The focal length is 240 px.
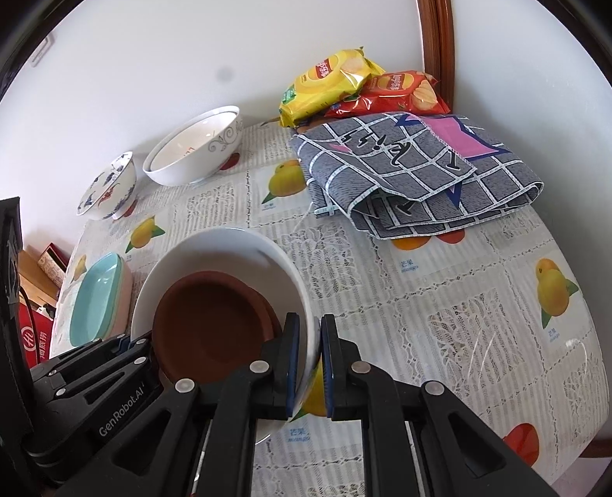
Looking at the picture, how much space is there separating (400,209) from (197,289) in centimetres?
18.4

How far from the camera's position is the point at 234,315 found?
0.121m

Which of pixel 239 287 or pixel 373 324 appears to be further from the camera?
pixel 373 324

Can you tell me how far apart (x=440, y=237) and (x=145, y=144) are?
59.7cm

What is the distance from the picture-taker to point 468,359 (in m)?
0.143

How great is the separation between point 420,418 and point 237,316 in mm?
99

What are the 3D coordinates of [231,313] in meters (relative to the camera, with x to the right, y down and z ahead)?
(-0.040, 0.035, 0.121)

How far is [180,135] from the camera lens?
403 millimetres

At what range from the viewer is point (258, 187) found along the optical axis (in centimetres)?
31.1

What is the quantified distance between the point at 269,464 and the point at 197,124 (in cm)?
54.2

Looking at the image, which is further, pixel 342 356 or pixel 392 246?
pixel 392 246

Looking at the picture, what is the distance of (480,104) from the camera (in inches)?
12.90

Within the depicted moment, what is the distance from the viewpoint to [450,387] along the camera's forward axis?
13.5 cm

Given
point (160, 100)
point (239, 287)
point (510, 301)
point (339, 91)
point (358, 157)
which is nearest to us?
point (239, 287)

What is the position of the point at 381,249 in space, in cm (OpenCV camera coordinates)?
(7.0, 0.0, 21.6)

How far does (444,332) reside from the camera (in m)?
0.161

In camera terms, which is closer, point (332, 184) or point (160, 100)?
point (332, 184)

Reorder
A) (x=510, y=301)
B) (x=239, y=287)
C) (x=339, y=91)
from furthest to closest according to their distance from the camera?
(x=339, y=91) > (x=510, y=301) > (x=239, y=287)

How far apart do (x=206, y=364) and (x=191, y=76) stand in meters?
0.508

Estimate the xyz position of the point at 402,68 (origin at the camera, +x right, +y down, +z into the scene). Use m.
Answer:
(0.217, -0.415, 0.401)

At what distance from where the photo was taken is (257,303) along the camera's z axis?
0.112 m

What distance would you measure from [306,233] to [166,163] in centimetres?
33.6

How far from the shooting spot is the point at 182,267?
0.457ft
